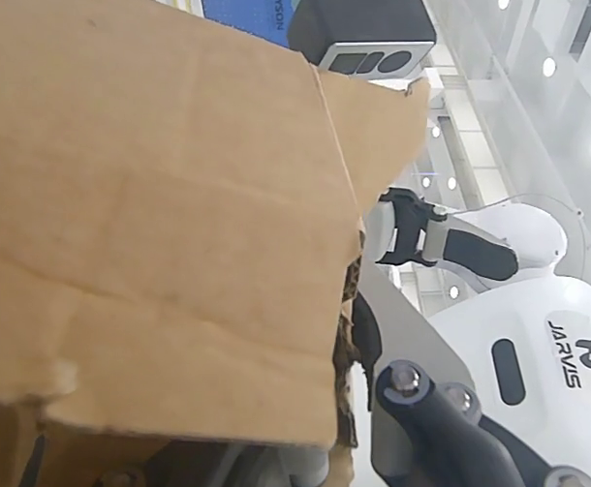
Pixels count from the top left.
How much farther into the scene does the surface at (482, 164) lie than the surface at (95, 262) (m)? Approximately 5.86 m.
How much farther into the scene does the surface at (486, 82) lie than the surface at (42, 350) (m)? Approximately 6.19 m.
How much farther into the scene does the surface at (535, 93) lie than the surface at (588, 193) (m)? Approximately 0.79 m.
Along the viewing direction, how far away is the surface at (499, 70) (m)? About 6.16 m.
